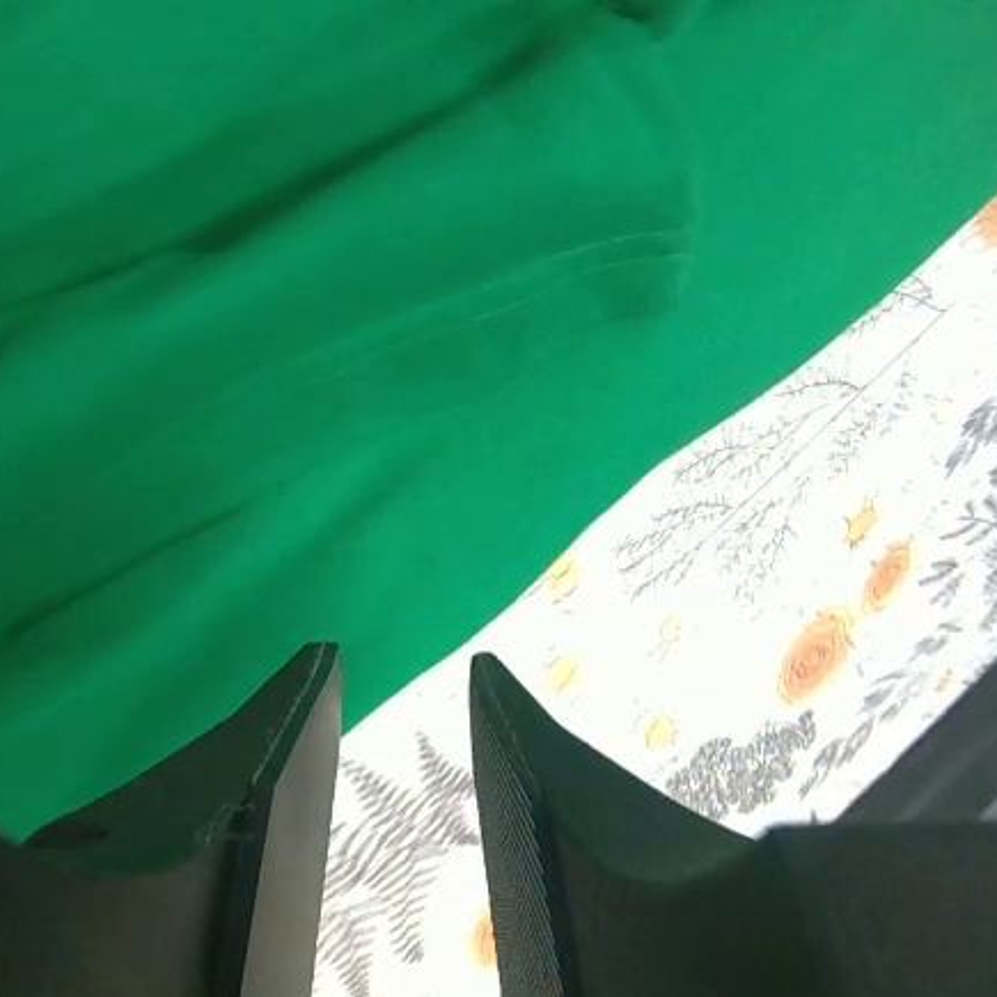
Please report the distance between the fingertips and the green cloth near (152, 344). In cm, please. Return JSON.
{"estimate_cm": 6.8}

